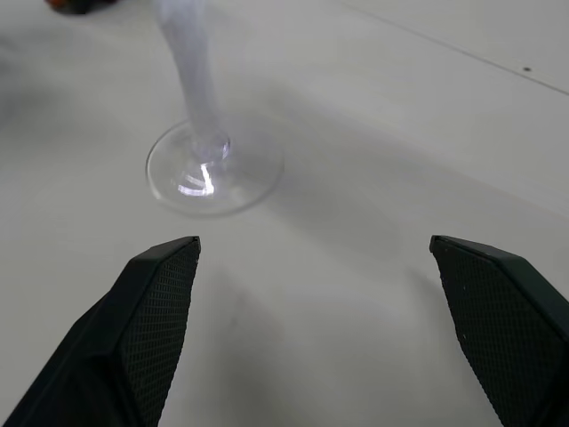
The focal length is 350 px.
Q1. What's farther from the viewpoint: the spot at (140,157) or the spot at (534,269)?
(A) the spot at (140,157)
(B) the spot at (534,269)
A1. A

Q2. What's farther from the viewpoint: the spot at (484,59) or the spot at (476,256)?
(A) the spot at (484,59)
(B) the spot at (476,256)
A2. A

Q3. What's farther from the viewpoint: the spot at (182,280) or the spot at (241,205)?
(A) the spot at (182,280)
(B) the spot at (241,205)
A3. B

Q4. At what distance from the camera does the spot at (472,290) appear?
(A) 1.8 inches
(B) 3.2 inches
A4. B

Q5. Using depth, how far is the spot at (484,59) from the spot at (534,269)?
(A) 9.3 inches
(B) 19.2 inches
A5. A

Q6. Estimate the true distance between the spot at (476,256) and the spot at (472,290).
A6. 0.3 inches

